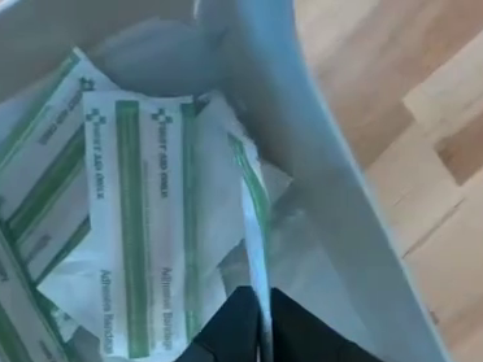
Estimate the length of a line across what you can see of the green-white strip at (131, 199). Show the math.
True size ≈ 8.9 cm
Edges: (127, 101), (140, 357)
Apparent size = √((140 - 127)² + (357 - 101)²) = 256 px
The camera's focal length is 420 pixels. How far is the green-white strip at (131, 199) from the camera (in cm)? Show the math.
Depth = focal length × true size / apparent size = 420 × 8.9 / 256 = 14.6 cm
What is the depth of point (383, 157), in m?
0.17
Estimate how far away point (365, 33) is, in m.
0.16
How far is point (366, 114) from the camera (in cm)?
16.4
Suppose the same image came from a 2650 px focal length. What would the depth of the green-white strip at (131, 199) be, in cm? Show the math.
Depth = focal length × true size / apparent size = 2650 × 8.9 / 256 = 92.1 cm
